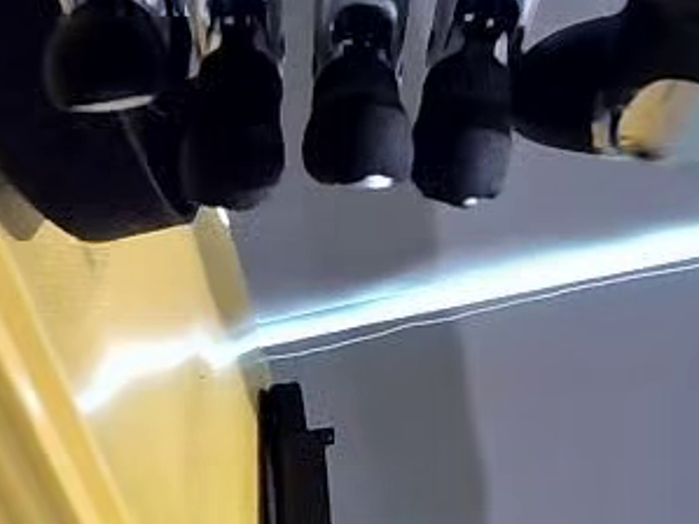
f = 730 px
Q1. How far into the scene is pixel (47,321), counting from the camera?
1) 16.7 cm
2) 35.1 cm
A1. 1

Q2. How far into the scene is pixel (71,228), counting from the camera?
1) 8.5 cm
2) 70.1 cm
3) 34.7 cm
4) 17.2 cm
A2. 4

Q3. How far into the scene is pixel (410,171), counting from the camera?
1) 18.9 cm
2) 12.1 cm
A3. 2

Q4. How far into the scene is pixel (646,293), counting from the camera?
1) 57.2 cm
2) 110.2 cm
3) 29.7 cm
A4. 2

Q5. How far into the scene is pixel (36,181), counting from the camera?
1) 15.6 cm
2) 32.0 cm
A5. 1

